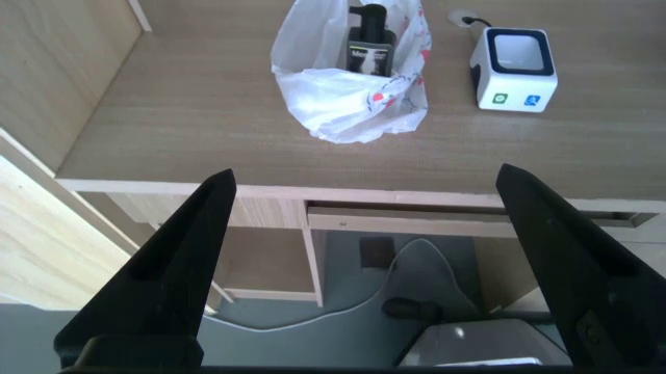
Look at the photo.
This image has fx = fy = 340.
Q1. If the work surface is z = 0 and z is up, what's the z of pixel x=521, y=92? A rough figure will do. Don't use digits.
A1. Four centimetres

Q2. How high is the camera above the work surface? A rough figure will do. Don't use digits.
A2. Thirty-six centimetres

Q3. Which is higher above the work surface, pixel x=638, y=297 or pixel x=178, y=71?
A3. Pixel x=638, y=297

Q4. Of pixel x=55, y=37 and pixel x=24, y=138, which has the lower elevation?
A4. Pixel x=24, y=138

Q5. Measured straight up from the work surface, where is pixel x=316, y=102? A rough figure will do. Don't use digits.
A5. Six centimetres

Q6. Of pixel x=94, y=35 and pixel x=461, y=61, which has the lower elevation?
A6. Pixel x=461, y=61

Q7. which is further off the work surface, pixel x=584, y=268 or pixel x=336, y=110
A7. Pixel x=584, y=268

